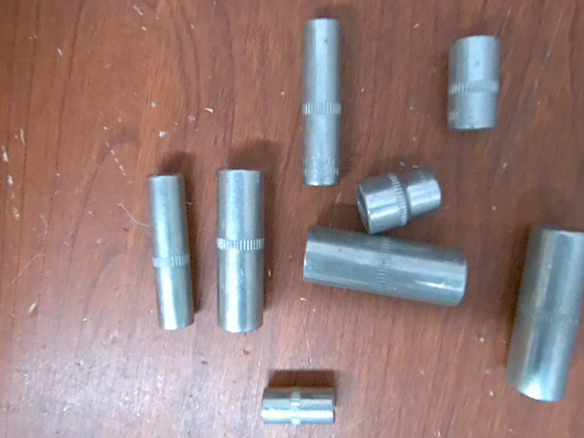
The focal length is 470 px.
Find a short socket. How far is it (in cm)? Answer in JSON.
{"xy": [395, 197], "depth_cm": 13.4}
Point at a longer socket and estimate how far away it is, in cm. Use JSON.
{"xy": [238, 182], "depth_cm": 13.9}
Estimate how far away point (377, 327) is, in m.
0.153
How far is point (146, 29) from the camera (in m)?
0.149
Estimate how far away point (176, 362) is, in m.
0.161
